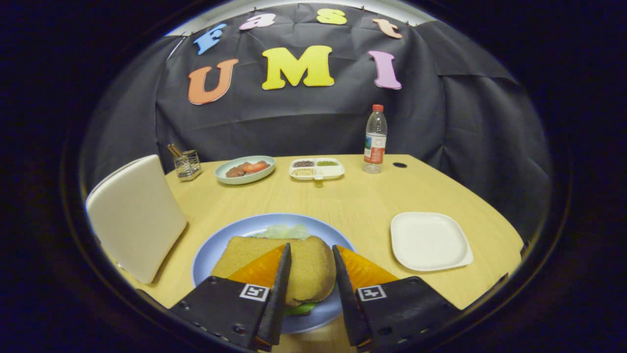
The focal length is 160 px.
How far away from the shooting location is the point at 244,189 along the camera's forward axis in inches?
15.01

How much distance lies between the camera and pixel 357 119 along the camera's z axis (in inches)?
28.95

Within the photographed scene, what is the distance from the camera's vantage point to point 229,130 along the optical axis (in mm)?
665

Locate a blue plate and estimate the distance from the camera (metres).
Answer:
(215, 245), 0.171 metres

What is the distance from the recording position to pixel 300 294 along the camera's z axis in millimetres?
93

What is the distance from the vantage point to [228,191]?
0.367m

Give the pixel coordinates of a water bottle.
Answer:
(375, 139)

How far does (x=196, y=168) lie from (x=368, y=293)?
62.8 centimetres

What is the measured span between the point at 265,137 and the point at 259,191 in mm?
452

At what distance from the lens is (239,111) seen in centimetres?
63.8

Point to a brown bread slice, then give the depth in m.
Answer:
(308, 269), 0.120 m

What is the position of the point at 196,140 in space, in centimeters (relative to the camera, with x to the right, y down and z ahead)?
(-66.1, -24.6, 63.6)

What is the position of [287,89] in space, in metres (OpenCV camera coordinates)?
(-0.148, -0.505, 0.638)

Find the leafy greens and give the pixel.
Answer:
(284, 231)

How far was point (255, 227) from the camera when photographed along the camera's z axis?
8.90 inches

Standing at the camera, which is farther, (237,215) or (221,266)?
(237,215)

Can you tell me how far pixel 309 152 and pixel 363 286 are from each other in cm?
74.8

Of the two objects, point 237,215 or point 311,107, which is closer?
point 237,215

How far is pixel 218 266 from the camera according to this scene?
10.9 centimetres

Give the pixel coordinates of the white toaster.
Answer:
(134,215)

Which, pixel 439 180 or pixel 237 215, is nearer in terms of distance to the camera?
pixel 237 215

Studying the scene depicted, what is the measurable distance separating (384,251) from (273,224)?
0.578 feet

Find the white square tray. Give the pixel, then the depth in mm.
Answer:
(431, 240), 192 mm
